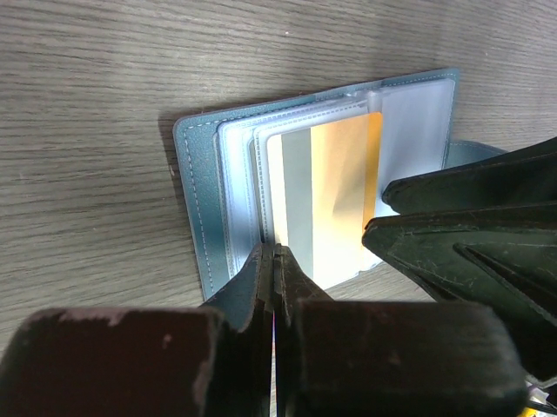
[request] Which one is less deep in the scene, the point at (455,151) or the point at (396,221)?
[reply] The point at (396,221) is closest.
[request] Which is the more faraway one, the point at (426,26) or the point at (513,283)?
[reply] The point at (426,26), by depth.
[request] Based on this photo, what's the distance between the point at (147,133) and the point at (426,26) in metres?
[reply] It comes to 0.142 m.
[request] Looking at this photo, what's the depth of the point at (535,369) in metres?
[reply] The point at (535,369) sits about 0.119 m away.
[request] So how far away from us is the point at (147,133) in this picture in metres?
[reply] 0.115 m.
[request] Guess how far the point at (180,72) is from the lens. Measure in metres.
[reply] 0.113 m from the camera.
